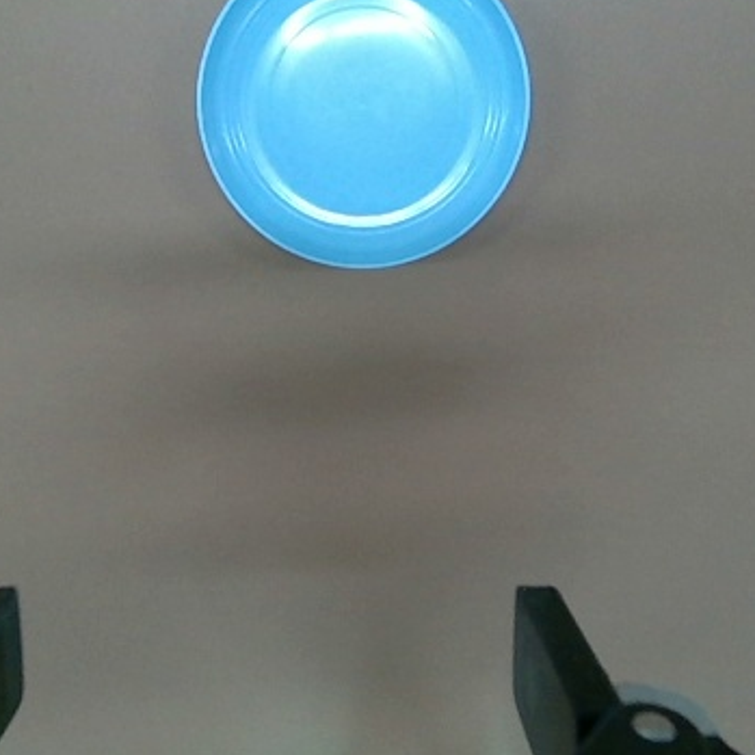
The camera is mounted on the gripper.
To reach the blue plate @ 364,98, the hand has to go right.
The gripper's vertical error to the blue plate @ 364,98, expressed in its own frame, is 147 mm up.
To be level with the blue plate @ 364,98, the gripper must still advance 364 mm.
